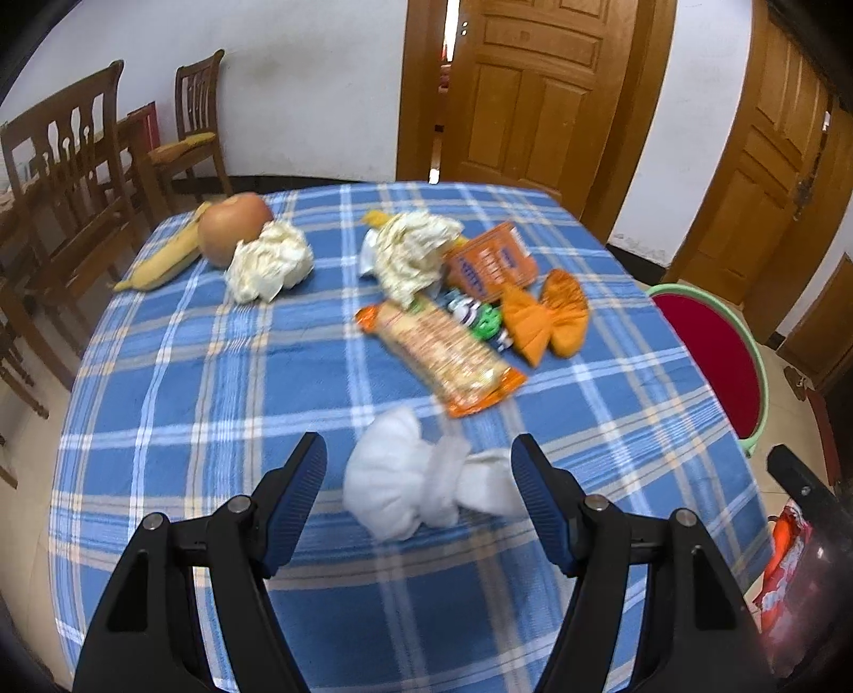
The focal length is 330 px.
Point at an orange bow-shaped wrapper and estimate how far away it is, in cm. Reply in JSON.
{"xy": [558, 321], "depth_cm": 21.2}
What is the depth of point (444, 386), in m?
0.18
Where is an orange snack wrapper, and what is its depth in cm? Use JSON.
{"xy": [460, 369], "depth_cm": 18.7}
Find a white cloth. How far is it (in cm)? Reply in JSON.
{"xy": [401, 482], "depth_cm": 12.7}
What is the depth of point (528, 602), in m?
0.12
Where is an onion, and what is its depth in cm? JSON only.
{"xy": [238, 217], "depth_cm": 22.0}
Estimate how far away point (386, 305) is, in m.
0.21
